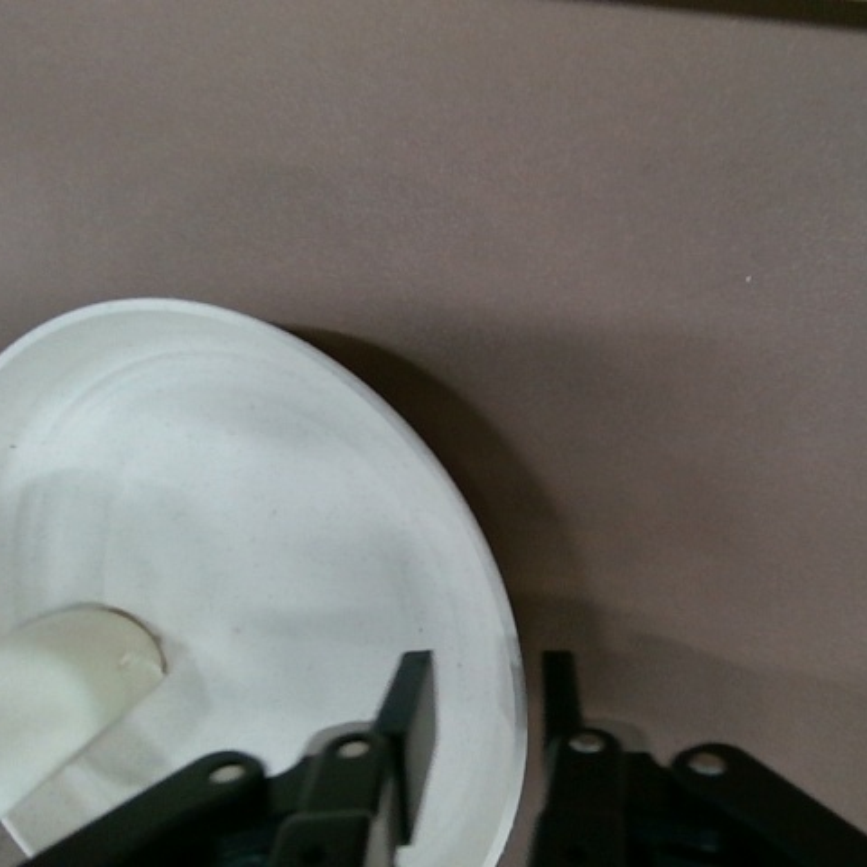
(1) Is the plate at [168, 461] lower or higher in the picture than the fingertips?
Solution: higher
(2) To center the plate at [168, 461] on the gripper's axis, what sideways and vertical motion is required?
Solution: left by 3.7 inches / up by 1.9 inches
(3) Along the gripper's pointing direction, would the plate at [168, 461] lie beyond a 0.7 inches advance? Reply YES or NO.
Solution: YES
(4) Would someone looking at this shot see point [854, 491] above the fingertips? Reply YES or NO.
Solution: YES
